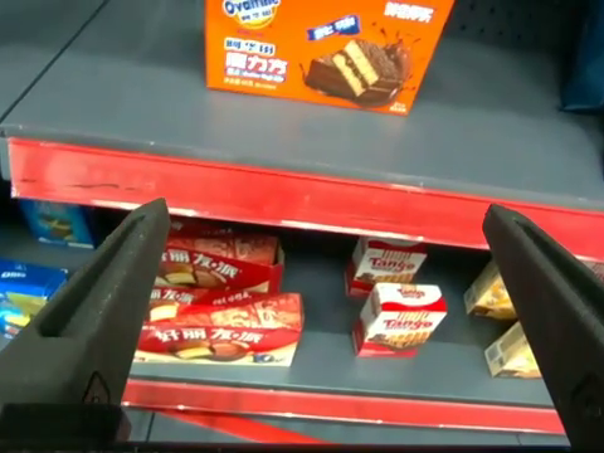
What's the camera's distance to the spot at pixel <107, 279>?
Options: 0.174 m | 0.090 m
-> 0.090 m
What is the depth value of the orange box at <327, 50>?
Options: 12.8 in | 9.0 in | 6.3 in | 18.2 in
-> 12.8 in
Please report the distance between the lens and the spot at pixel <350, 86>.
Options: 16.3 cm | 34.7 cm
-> 34.7 cm
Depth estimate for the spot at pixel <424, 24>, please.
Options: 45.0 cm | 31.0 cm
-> 31.0 cm
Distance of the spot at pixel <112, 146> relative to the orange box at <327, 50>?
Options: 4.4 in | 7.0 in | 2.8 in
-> 7.0 in
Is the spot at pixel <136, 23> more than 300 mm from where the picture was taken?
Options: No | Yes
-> Yes
